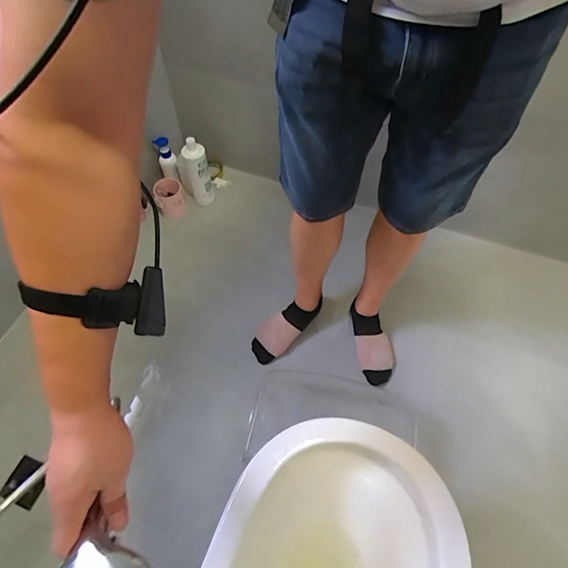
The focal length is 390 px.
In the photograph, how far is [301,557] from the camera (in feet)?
2.406

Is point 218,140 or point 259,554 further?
point 218,140

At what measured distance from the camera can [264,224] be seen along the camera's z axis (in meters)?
1.567

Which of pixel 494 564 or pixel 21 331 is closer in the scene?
pixel 494 564

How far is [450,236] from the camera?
1226 millimetres

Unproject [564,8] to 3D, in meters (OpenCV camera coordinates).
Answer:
(0.332, -0.326, 0.444)

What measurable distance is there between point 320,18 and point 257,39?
0.988m

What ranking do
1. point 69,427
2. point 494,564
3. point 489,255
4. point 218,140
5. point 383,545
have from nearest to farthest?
point 69,427, point 383,545, point 494,564, point 489,255, point 218,140

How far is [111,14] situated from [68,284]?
0.203 meters

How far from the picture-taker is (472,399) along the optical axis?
1.100 metres

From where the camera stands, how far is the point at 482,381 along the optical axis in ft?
3.714

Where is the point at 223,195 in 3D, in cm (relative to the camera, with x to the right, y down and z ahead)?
(-23.2, -34.5, 150.2)

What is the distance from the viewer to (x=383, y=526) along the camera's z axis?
27.70 inches

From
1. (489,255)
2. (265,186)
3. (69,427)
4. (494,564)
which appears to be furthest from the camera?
(265,186)

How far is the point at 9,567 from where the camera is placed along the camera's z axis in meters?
0.931

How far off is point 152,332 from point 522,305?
48.72 inches

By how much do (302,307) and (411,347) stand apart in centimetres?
34.2

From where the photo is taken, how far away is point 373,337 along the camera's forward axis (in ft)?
3.751

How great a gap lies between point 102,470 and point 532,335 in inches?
49.88

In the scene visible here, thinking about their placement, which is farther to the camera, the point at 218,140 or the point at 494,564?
the point at 218,140

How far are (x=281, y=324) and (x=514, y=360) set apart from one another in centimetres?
71.7

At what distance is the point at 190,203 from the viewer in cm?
143.6

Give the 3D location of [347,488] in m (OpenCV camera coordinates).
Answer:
(0.121, 0.386, 0.749)
